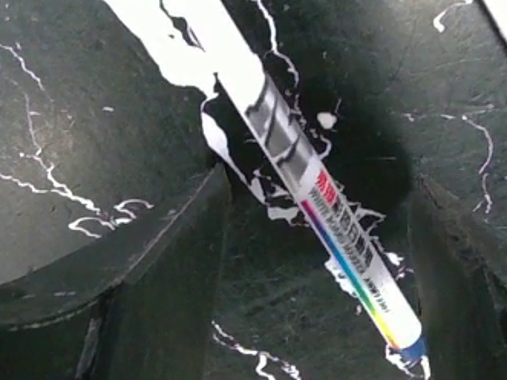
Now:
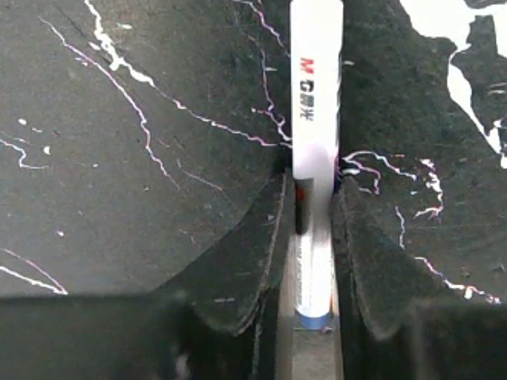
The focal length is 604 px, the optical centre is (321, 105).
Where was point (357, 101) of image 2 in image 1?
[121, 148]
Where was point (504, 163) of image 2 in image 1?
[271, 214]
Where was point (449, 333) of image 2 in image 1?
on the gripper
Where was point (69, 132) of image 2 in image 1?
out of view
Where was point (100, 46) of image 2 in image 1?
out of view
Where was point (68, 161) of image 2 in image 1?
out of view
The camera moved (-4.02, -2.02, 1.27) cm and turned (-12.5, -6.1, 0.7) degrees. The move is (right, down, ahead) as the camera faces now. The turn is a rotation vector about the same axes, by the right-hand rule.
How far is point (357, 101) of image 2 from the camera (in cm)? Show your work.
Match in image 1: (121, 148)
Lens distortion: small
Corrected for the turn = (121, 148) rotated by (12.5, 6.1, -0.7) degrees = (189, 18)
Disparity in x = 189 - 357 = -168 px
Pixels from centre = 189 - 321 = -132 px
Depth = (focal length · move right - pixels from centre · move ahead) / disparity = (604 · (-4.02) - (-132) · 1.27) / (-168) = (-2428.08 - (-167.64)) / (-168) = -2260.44 / (-168) = 13.5 cm
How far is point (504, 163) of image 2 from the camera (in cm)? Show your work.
Match in image 1: (271, 214)
Lens distortion: small
Corrected for the turn = (271, 214) rotated by (12.5, 6.1, -0.7) degrees = (336, 81)
Disparity in x = 336 - 504 = -168 px
Pixels from centre = 336 - 321 = 15 px
Depth = (focal length · move right - pixels from centre · move ahead) / disparity = (604 · (-4.02) - 15 · 1.27) / (-168) = (-2428.08 - 19.05) / (-168) = -2447.13 / (-168) = 14.6 cm
